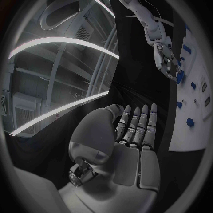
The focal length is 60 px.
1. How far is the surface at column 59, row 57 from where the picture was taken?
110 cm
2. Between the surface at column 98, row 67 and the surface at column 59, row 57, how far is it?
172 cm
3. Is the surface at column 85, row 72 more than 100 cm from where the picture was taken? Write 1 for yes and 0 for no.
1
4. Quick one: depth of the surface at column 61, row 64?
134 cm
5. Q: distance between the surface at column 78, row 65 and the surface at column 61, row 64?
69 cm
